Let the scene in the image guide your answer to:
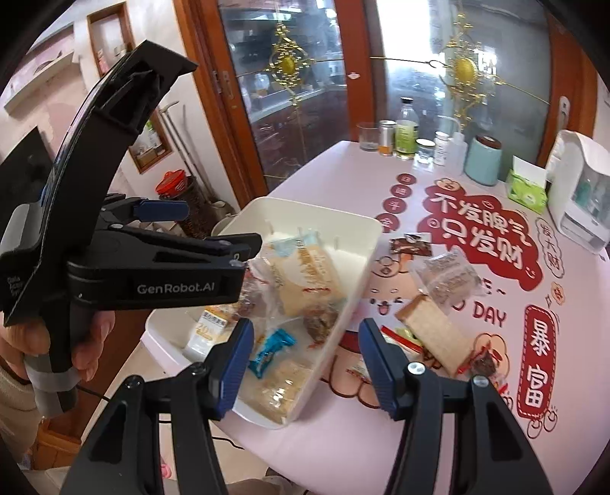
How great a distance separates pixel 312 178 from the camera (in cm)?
60.9

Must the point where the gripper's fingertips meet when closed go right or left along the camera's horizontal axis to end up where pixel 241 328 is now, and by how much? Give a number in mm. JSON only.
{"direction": "left", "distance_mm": 34}

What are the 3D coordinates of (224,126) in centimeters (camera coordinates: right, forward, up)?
(-42.3, 101.3, 70.4)

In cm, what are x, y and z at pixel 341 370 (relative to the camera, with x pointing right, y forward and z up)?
(4.7, 28.8, -14.6)

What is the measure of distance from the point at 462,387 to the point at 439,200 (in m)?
0.526

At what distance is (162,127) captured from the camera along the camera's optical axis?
1.110 m

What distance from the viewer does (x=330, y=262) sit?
1.190ft

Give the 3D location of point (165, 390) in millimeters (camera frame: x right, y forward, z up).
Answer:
(-54, 67, -49)

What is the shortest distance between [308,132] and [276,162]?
0.286 meters

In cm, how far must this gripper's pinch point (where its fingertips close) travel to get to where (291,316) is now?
19.8

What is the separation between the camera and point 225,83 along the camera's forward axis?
0.837 metres

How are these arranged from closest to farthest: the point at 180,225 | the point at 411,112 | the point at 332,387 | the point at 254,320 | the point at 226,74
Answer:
1. the point at 332,387
2. the point at 254,320
3. the point at 411,112
4. the point at 226,74
5. the point at 180,225

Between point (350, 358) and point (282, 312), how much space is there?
0.116 metres

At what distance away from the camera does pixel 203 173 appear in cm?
137.7

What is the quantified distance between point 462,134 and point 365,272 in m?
0.540

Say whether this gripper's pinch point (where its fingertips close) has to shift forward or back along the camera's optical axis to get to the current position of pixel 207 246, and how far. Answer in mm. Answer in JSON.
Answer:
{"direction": "back", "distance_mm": 21}

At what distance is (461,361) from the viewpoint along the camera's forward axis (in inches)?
9.57

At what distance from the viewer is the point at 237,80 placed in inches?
31.73

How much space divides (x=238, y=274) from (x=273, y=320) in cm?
23.0

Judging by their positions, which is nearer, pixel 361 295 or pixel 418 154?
pixel 361 295

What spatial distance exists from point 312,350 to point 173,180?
123.1 cm

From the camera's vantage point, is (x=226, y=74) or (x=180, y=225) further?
(x=180, y=225)

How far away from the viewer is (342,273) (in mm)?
388

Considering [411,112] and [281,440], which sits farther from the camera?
[411,112]

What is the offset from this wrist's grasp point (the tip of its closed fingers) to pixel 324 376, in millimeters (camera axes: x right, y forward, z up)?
(23, 155, -116)

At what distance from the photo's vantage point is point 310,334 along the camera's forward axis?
0.313 meters

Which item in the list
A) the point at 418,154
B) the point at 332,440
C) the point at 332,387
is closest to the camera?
the point at 332,440
